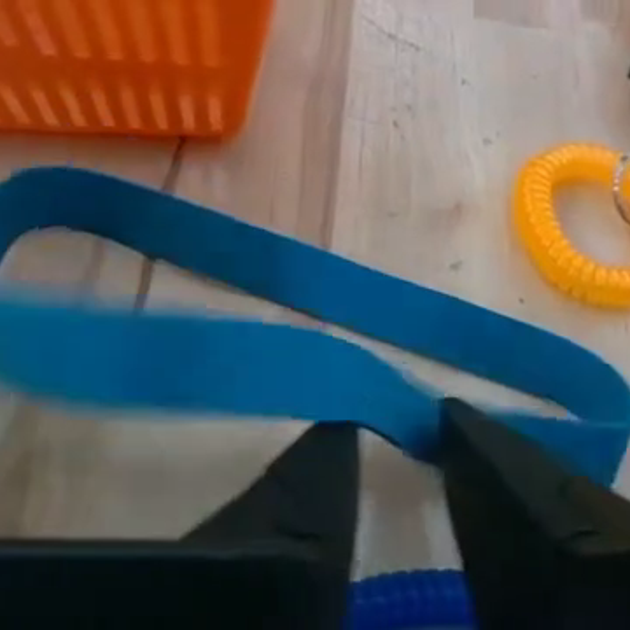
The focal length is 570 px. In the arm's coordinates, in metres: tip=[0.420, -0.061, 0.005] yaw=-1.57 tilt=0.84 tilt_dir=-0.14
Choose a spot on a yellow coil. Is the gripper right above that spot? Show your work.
Yellow coil: at (613, 287)
Going straight down, the gripper lands at: (404, 419)
Error right in the picture ≈ 0.062 m
Error up in the picture ≈ 0.042 m
Picture right, in the arm's axes = (cos(yaw), sin(yaw)) = (cos(-1.57), sin(-1.57)) = (0.001, -1.000)
Picture up, in the arm's axes = (-sin(yaw), cos(yaw)) = (1.000, 0.001)
Move = error right × picture right + error up × picture up = 0.062 × (0.001, -1.000) + 0.042 × (1.000, 0.001) = (0.042, -0.062) m
Target = tip + move = (0.420, -0.061) + (0.042, -0.062) = (0.462, -0.123) m
Distance to move = √(0.042² + (-0.062)²) = 0.075 m
Lined up (within 0.02 m)? 0.075 ≥ 0.02, so no
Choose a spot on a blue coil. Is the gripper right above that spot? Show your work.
Blue coil: at (410, 597)
Going straight down, the gripper lands at: (404, 419)
Error right in the picture ≈ 0.003 m
Error up in the picture ≈ -0.031 m
Picture right, in the arm's axes = (cos(yaw), sin(yaw)) = (cos(-1.57), sin(-1.57)) = (0.001, -1.000)
Picture up, in the arm's axes = (-sin(yaw), cos(yaw)) = (1.000, 0.001)
Move = error right × picture right + error up × picture up = 0.003 × (0.001, -1.000) + (-0.031) × (1.000, 0.001) = (-0.031, -0.003) m
Target = tip + move = (0.420, -0.061) + (-0.031, -0.003) = (0.389, -0.064) m
Distance to move = √((-0.031)² + (-0.003)²) = 0.031 m
Lined up (within 0.02 m)? 0.031 ≥ 0.02, so no
